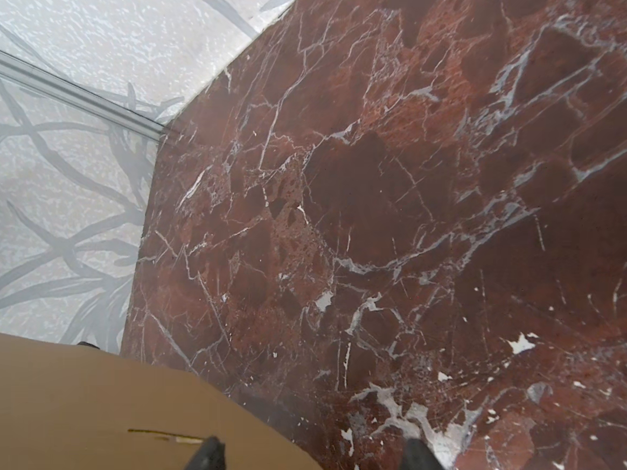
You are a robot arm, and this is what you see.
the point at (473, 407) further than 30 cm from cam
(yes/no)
No.
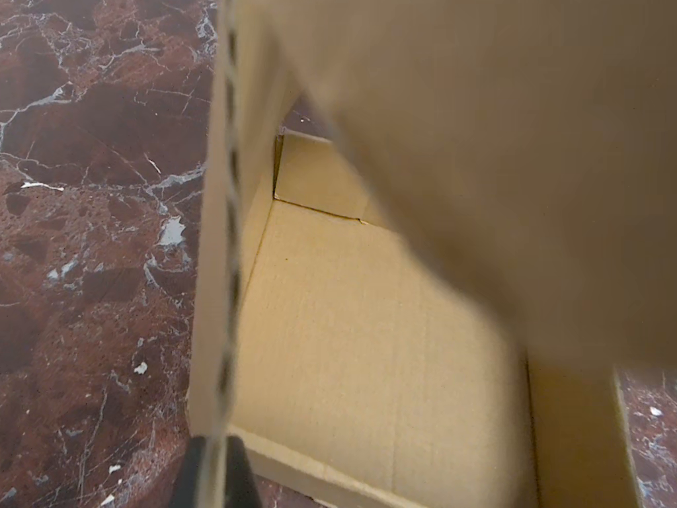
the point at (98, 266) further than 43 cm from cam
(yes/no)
No.
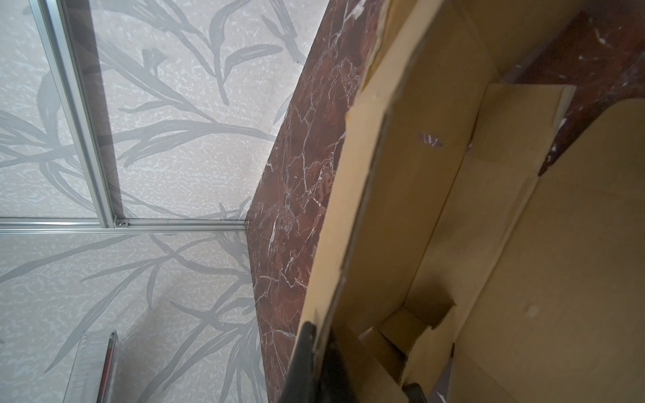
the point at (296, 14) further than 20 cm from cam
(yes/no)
Yes.
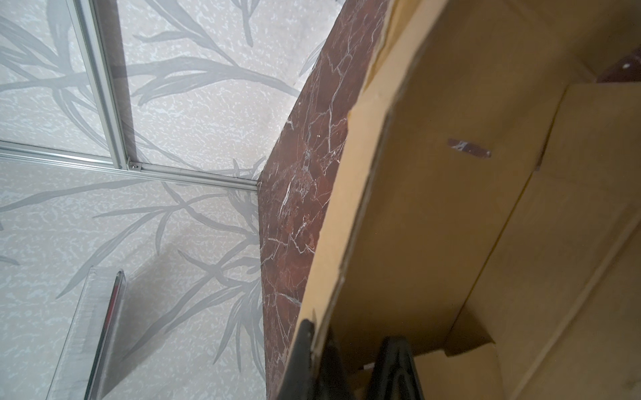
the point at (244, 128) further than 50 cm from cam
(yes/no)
Yes.
